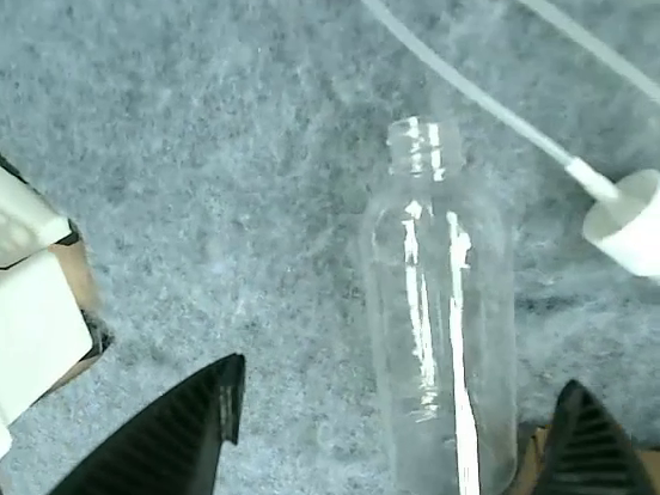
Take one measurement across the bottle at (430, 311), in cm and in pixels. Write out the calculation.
Actual size ≈ 4.7 cm
Edges: (367, 314), (513, 308)
Size in pixels = √((513 - 367)² + (314 - 308)²) = 146 px
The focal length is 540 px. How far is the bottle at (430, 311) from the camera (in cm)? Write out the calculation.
Depth = focal length × actual size / size in pixels = 540 × 4.7 / 146 = 17.4 cm
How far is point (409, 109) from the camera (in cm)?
15.7
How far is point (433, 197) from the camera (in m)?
0.17
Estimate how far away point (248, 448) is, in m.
0.23
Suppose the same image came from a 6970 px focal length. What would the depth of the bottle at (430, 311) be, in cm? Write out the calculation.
Depth = focal length × actual size / size in pixels = 6970 × 4.7 / 146 = 224.4 cm
